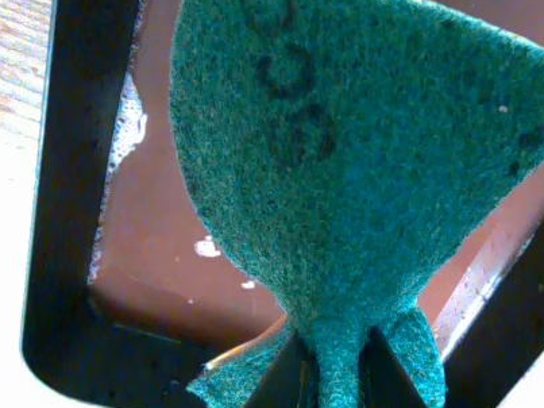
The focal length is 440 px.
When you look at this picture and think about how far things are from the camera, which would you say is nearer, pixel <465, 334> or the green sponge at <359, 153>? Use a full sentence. In the comparison between pixel <465, 334> and the green sponge at <359, 153>, the closer to the camera is the green sponge at <359, 153>.
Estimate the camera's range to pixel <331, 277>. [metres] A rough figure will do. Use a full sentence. From the lens, pixel <331, 277> is about 0.08 metres away.
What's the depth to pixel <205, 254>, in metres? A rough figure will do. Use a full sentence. The range from the camera to pixel <205, 254> is 0.20 metres.
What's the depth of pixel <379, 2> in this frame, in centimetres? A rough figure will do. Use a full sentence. Pixel <379, 2> is at a depth of 6 centimetres.
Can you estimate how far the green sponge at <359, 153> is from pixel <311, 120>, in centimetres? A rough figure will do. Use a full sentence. Taking depth into account, pixel <311, 120> and the green sponge at <359, 153> are 1 centimetre apart.
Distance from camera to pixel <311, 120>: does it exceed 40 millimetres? Yep
